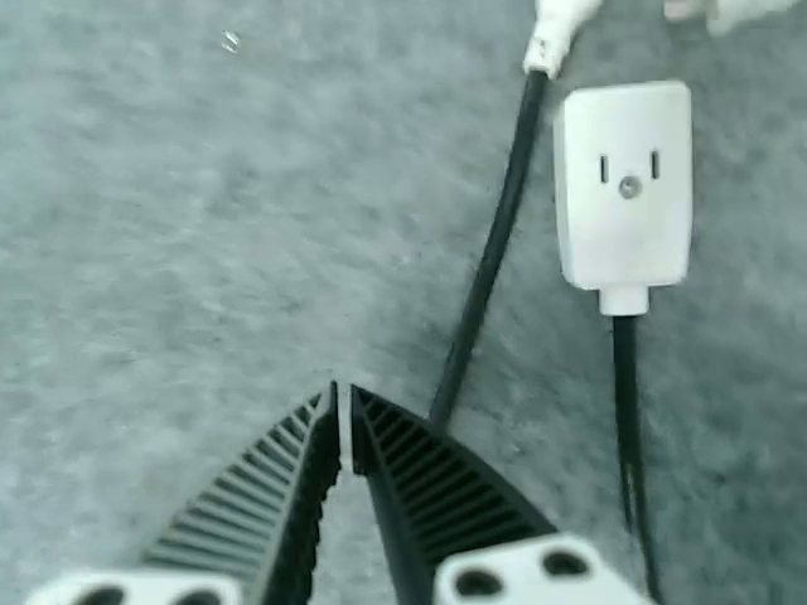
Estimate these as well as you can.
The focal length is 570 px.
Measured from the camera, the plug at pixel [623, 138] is 14 centimeters away.
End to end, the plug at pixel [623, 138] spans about 6 centimeters.
